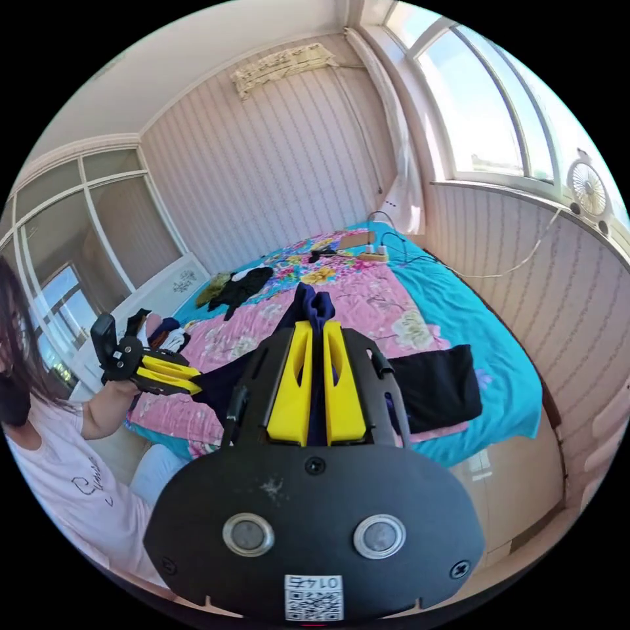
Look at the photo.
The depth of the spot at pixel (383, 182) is 1.49 m.
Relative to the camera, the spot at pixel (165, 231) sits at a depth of 1.78 m.
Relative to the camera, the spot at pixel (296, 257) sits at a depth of 1.56 m.
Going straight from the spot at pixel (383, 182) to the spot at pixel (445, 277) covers 1.50 m.
